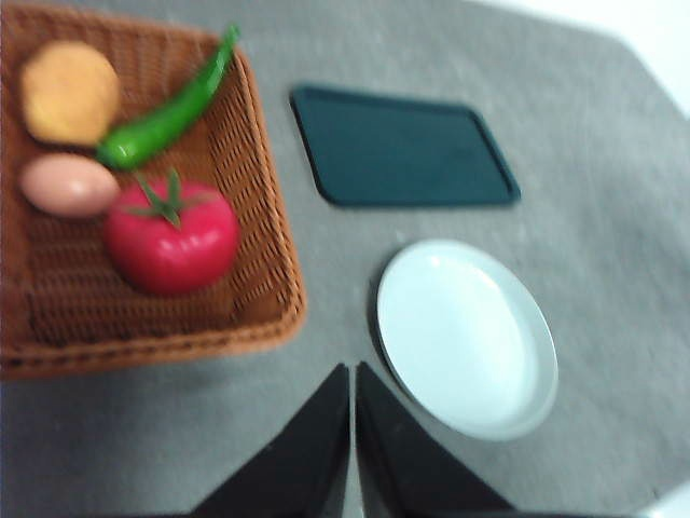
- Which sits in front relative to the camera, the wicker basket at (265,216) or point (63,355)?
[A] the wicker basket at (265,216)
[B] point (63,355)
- B
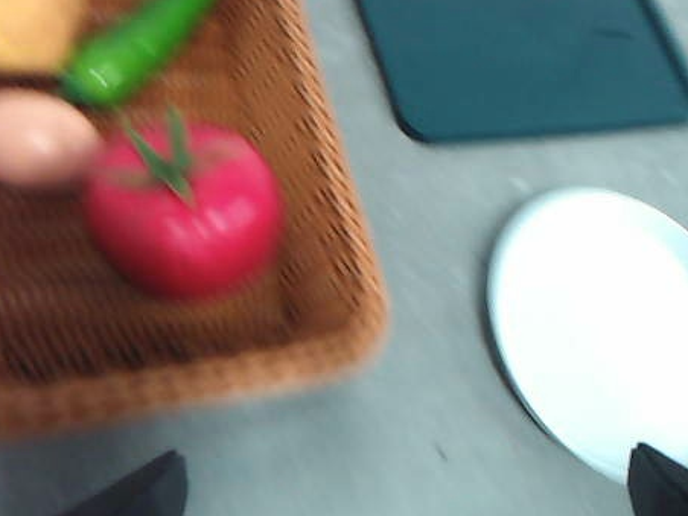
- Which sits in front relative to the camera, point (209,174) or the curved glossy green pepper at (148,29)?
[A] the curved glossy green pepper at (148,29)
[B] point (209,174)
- B
